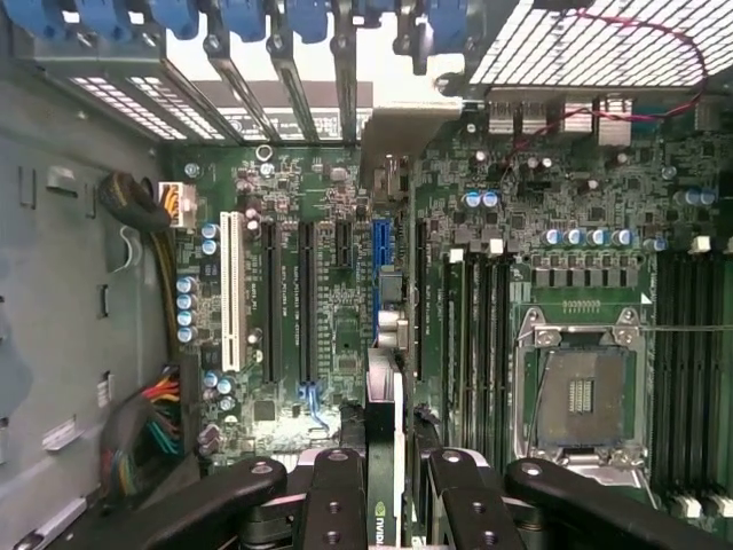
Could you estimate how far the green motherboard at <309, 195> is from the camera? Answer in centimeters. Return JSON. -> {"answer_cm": 25.3}
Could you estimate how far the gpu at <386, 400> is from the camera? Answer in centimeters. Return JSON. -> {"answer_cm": 13.1}
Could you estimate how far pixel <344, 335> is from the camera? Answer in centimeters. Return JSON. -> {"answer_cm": 25.6}
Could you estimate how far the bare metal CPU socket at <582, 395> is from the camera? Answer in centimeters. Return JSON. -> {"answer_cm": 26.0}
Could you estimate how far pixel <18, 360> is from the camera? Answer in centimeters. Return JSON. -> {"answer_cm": 14.6}
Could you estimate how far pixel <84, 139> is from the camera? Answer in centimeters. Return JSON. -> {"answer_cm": 18.0}
